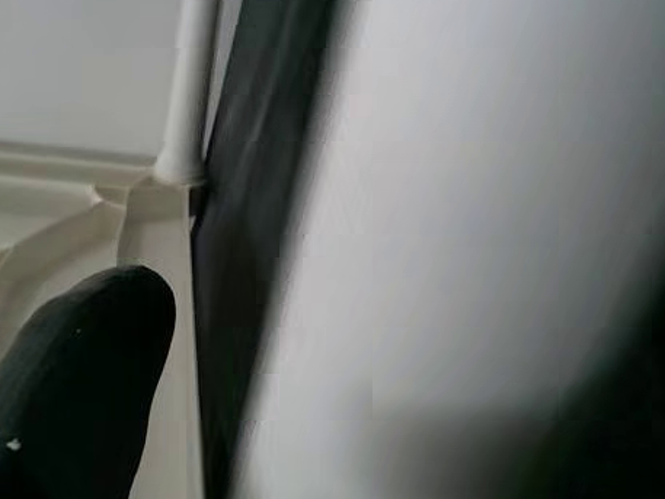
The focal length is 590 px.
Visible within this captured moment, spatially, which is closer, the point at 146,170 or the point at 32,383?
the point at 32,383

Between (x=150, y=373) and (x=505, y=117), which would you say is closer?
(x=505, y=117)

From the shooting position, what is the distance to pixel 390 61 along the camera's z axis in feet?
0.22

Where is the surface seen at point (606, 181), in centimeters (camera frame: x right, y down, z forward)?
(3.0, -0.8, 6.8)

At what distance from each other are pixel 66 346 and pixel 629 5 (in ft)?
0.28

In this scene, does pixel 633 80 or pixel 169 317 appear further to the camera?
pixel 169 317

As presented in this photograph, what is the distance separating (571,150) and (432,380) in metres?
0.03

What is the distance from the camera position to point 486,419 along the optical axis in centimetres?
7.5

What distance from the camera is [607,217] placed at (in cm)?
7.0

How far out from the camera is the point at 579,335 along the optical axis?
0.08 m

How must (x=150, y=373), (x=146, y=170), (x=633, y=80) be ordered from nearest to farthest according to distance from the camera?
(x=633, y=80), (x=150, y=373), (x=146, y=170)

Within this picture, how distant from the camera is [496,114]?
6.4cm

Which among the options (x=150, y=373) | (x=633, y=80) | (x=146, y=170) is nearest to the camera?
(x=633, y=80)

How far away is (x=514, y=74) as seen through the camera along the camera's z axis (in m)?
0.06

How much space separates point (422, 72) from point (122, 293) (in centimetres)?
5.2

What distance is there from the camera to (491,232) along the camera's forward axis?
0.07 meters

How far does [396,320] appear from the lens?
7.4 cm

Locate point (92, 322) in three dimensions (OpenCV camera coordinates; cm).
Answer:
(-3.2, 1.0, 7.6)

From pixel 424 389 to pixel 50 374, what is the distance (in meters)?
0.04

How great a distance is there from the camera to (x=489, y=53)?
0.205 ft

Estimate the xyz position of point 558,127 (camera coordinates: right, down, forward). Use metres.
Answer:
(0.024, -0.013, 0.064)
